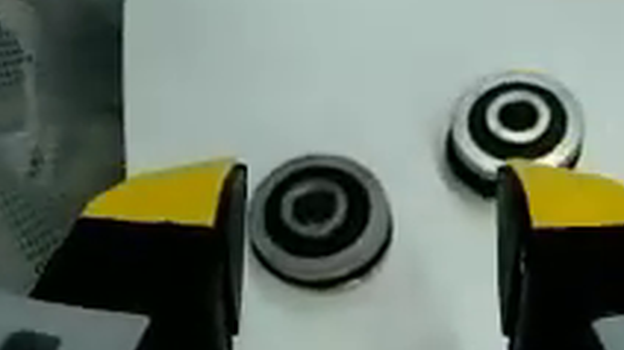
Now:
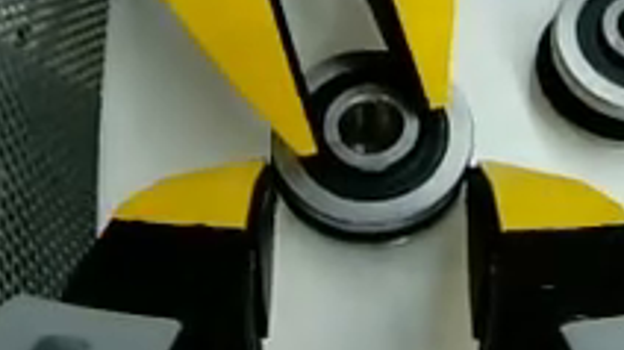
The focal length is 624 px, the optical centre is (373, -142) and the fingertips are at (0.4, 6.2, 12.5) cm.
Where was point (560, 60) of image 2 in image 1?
[458, 147]
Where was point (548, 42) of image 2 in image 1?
[451, 134]
